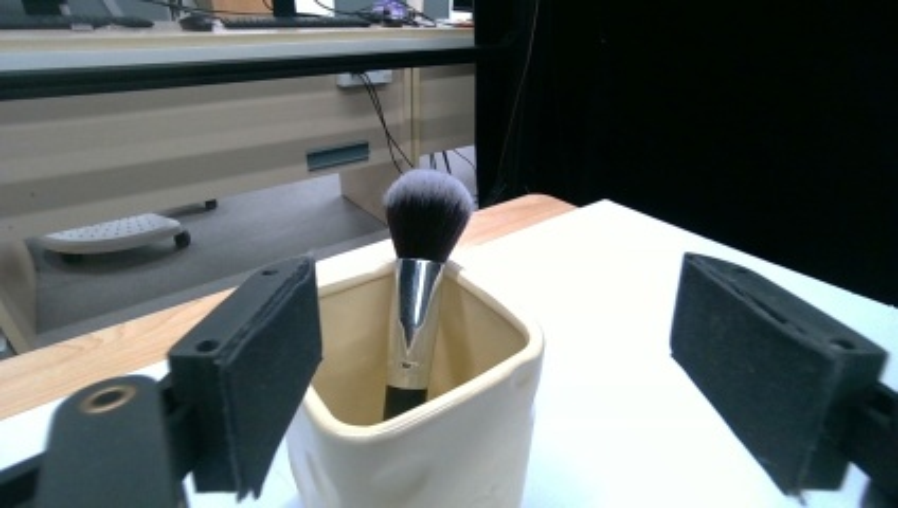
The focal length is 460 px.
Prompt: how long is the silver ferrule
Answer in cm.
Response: 4.9 cm

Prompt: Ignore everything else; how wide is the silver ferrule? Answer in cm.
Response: 1.7 cm

